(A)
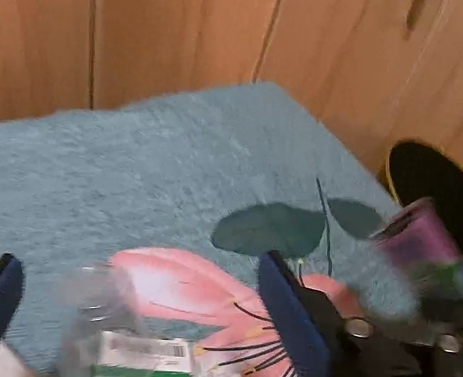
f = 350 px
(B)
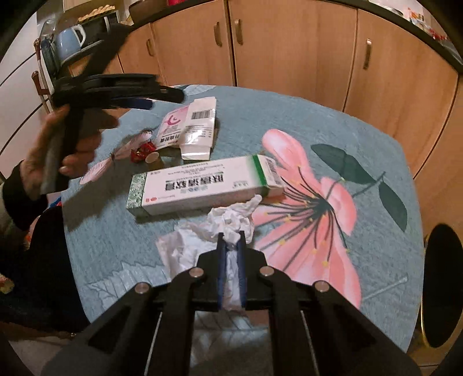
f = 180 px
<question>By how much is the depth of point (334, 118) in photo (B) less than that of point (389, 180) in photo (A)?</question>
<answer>0.14m</answer>
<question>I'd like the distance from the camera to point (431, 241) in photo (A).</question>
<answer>0.14m</answer>
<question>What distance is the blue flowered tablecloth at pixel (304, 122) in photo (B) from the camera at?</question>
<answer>0.25m</answer>
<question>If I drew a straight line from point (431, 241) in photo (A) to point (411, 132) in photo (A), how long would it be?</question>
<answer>0.50m</answer>
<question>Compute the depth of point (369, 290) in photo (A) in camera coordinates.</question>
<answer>0.24m</answer>
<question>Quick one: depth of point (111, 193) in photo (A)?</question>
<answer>0.22m</answer>
